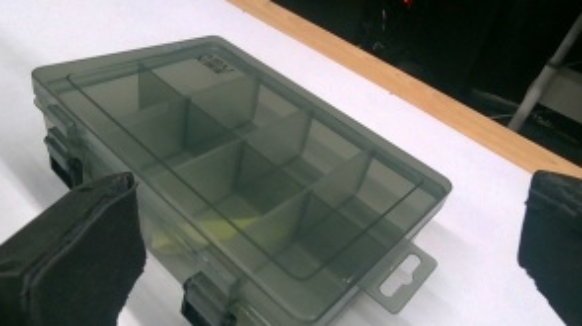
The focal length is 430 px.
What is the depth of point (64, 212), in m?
0.071
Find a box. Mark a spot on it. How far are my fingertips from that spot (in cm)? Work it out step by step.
Where the fingertips would meet: at (327, 187), depth ≈ 11.2 cm
Box: at (289, 202), depth ≈ 20.2 cm
Ahead = object depth − fingertip depth = 20.2 − 11.2 = 9.0 cm
Right of the fingertips ≈ -1.1 cm
Down from the fingertips ≈ 1.2 cm
Total distance = √(ahead² + right² + down²) = √(9.0² + (-1.1)² + 1.2²) = 9.1 cm
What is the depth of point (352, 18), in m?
1.543
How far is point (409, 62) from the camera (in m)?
2.008
